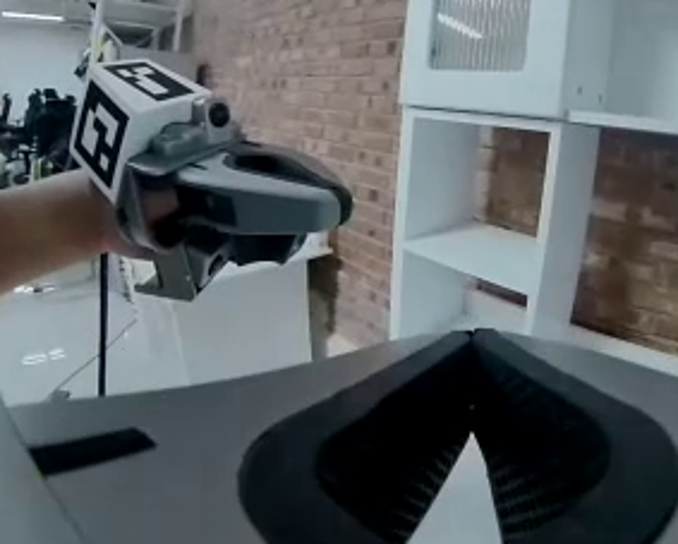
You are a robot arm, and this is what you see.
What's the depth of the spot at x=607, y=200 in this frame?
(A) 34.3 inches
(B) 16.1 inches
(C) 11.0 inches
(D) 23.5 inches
(D)
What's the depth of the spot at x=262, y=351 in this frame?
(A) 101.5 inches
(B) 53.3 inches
(B)
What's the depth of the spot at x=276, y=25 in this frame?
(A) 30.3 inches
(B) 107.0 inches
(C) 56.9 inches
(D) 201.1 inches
(C)
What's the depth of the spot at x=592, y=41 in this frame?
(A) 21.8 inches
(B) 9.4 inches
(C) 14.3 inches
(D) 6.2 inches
(C)
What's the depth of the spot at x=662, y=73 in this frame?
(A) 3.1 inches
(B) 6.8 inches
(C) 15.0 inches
(C)
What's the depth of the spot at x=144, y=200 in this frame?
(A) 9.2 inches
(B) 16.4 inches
(A)
